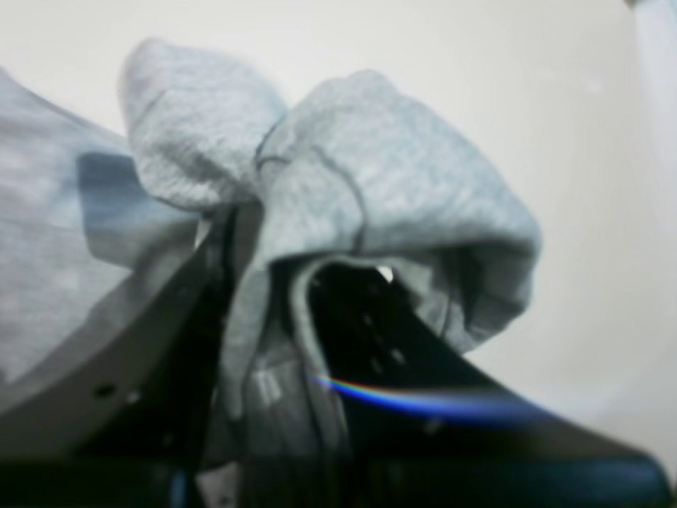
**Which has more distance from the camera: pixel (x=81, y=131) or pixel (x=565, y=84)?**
pixel (x=565, y=84)

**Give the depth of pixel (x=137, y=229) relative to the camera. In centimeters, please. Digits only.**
16.8

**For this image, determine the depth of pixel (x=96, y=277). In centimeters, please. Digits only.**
16.1

